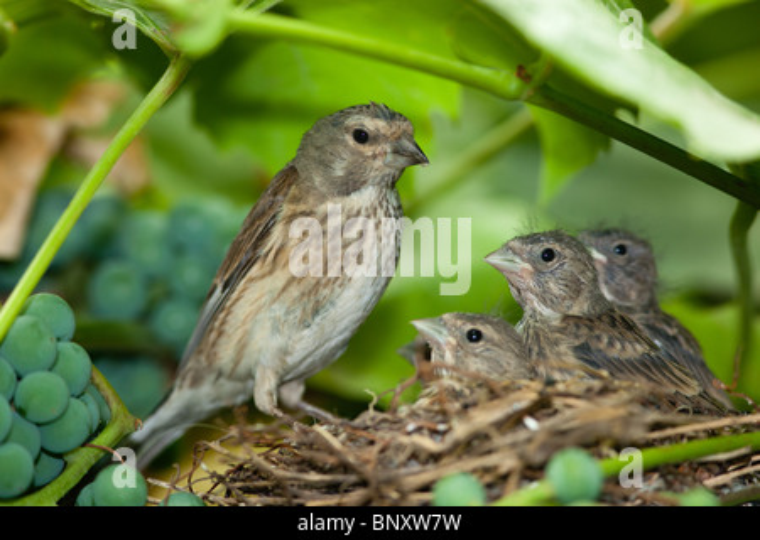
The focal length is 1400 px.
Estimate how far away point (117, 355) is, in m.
0.46
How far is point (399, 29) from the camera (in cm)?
41.7
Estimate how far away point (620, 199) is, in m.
0.56
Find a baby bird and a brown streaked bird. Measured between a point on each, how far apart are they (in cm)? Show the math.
Baby bird: at (578, 318), depth ≈ 40.3 cm
Brown streaked bird: at (291, 292), depth ≈ 40.8 cm
Gap in the image plane ≈ 8.3 cm
Depth gap = 40.8 - 40.3 = 0.5 cm
Distance = √(gap in the image plane² + depth gap²) = √(8.3² + 0.5²) = 8.3 cm
